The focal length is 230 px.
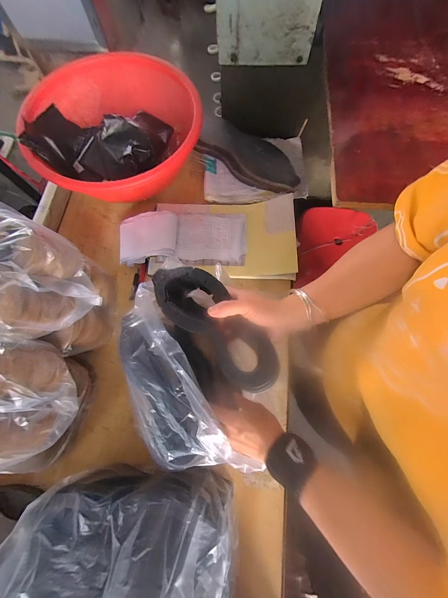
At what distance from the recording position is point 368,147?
381 millimetres

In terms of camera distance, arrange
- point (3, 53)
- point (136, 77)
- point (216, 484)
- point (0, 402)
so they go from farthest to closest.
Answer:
point (3, 53), point (136, 77), point (216, 484), point (0, 402)

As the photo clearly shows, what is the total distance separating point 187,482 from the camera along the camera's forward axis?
1.217ft

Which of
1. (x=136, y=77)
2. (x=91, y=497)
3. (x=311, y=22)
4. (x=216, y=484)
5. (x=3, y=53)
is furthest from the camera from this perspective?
(x=3, y=53)

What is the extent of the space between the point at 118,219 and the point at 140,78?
37.2 centimetres

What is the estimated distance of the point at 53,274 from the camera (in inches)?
15.00

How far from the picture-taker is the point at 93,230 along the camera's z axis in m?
0.598

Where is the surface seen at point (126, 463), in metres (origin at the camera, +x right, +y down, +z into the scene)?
(-0.187, 0.316, 0.442)

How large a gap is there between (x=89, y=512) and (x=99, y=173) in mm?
618

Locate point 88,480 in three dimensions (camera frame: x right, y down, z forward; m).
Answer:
(-0.212, 0.284, 0.361)

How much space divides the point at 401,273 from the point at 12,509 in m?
0.714

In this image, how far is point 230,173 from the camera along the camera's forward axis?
0.623m

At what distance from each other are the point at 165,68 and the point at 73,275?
1.844ft

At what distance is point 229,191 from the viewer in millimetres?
608

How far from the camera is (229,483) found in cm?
42.9

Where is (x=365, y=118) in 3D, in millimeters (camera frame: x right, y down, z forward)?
(246, -314, 401)

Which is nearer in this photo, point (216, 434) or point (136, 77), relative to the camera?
point (216, 434)

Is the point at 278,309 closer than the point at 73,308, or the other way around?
the point at 278,309

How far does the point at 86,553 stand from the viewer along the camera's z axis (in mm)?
280

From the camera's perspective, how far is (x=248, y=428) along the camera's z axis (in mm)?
324

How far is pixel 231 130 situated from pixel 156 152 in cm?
21.1

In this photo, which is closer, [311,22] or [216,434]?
[216,434]

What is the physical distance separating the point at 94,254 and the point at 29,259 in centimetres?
26.9
